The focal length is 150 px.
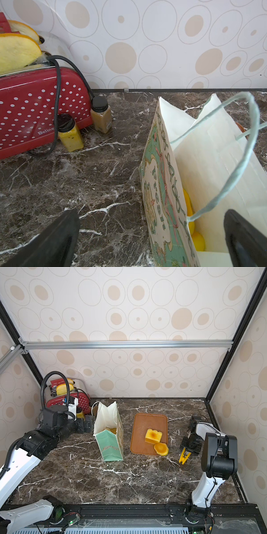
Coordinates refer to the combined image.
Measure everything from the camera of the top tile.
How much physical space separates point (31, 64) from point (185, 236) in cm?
38.3

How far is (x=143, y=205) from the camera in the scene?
0.377 meters

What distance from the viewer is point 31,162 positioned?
421 mm

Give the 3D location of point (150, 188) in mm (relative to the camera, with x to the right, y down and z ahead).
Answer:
(32, 92, 265)

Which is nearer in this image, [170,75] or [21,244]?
[21,244]

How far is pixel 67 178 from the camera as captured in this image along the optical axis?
40.2 centimetres

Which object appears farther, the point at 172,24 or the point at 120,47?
the point at 120,47

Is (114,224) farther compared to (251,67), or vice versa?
(251,67)

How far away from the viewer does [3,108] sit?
318 mm

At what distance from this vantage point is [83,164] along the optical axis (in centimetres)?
42.1

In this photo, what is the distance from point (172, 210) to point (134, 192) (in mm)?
235

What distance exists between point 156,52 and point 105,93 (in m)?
0.224

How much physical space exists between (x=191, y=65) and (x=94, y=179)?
19.97 inches

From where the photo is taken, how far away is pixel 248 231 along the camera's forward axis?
0.225 ft

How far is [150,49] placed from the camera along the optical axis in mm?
498

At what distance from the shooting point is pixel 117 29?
442 mm

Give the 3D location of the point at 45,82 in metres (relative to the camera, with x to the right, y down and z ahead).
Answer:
(-0.173, -0.096, 0.319)

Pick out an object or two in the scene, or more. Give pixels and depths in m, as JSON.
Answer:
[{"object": "printed wall", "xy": [160, 185], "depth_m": 0.209}, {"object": "red dotted toaster", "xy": [13, 110], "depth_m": 0.330}]
